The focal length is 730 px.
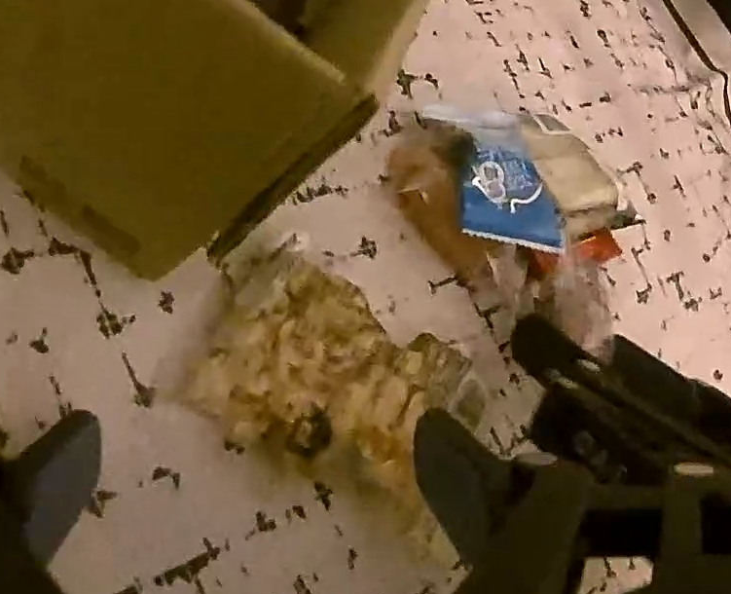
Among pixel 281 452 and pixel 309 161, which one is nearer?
pixel 309 161

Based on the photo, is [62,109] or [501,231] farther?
[501,231]

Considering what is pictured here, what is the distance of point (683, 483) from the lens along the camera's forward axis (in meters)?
0.091

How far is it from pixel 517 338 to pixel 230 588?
13.5 centimetres

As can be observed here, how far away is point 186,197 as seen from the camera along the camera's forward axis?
0.150 meters

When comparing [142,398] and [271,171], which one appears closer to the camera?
[271,171]

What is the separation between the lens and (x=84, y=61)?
12.7cm

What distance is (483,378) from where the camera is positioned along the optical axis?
0.857 feet

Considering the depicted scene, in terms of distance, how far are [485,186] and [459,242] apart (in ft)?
0.074

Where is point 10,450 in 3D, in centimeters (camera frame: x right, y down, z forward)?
(-7.9, 3.6, 14.8)

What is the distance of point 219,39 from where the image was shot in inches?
4.52

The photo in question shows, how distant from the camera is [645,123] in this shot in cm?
41.2

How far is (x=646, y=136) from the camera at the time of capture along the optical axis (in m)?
0.402

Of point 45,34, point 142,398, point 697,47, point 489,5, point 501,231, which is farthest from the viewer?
point 697,47

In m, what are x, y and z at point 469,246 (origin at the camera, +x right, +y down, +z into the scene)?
(0.038, -0.018, 0.262)

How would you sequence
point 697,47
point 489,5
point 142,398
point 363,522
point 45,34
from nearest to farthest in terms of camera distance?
point 45,34, point 142,398, point 363,522, point 489,5, point 697,47

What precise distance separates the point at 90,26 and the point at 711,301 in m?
0.378

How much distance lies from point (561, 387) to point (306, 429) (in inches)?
2.80

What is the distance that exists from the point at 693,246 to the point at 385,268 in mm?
242

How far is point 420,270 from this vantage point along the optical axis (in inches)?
10.25

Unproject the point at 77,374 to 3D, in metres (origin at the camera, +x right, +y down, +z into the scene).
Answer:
(-0.069, 0.020, 0.166)

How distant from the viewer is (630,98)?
403 millimetres

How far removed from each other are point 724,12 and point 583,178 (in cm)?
34.1
